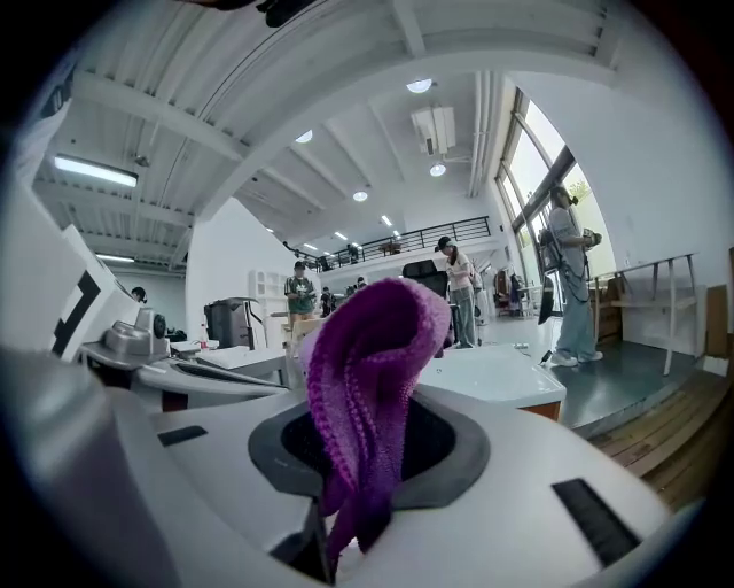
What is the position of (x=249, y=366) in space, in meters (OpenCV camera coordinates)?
(-0.683, 0.397, 0.822)

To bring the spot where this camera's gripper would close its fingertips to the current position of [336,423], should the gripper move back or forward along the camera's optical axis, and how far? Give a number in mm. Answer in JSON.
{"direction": "back", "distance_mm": 40}

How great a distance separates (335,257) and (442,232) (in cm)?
405.1

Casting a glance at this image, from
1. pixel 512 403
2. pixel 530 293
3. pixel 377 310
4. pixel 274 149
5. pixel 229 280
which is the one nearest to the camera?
pixel 377 310

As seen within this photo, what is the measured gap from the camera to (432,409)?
7.0 cm

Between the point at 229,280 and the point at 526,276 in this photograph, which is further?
the point at 526,276

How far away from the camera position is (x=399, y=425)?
74 mm

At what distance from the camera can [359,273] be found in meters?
6.302

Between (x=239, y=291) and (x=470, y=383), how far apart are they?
375.9cm

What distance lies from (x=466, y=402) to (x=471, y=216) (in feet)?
21.372

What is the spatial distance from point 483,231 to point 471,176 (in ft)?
5.863

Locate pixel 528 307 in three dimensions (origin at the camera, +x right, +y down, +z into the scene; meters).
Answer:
(3.713, 0.258, 3.274)

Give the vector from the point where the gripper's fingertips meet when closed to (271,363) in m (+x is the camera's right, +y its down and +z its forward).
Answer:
(-0.607, 0.361, 0.840)

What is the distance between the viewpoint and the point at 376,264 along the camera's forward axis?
6.109 m

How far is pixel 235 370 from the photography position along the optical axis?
742 mm

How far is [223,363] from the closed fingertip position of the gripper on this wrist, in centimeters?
106.5

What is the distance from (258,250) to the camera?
3543mm

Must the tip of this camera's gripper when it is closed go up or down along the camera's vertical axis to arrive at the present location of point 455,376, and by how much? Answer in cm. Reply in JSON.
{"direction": "down", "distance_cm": 17.0}

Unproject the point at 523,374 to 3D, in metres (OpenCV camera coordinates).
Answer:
(0.382, 0.197, 0.329)

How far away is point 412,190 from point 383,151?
6.350ft

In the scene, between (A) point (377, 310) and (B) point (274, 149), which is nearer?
(A) point (377, 310)

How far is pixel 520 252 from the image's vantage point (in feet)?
12.154

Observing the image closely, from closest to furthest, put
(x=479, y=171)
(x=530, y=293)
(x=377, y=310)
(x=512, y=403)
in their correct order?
1. (x=377, y=310)
2. (x=512, y=403)
3. (x=530, y=293)
4. (x=479, y=171)

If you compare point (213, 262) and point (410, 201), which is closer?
point (213, 262)

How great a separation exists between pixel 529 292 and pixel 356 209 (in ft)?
18.951

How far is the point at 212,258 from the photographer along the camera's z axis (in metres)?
2.306

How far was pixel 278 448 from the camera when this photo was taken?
0.042m
